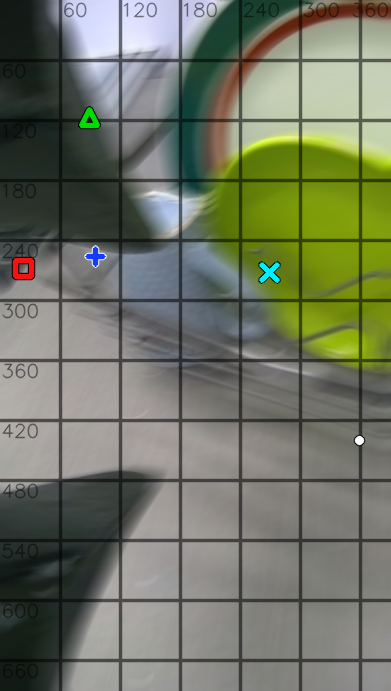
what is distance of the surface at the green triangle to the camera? 3.6 inches.
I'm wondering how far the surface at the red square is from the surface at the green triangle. 14.9 inches.
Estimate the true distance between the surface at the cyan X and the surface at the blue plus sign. 8.5 inches.
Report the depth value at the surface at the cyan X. 10.3 inches.
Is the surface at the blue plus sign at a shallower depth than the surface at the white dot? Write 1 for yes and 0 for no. 0
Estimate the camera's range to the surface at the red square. 17.3 inches.
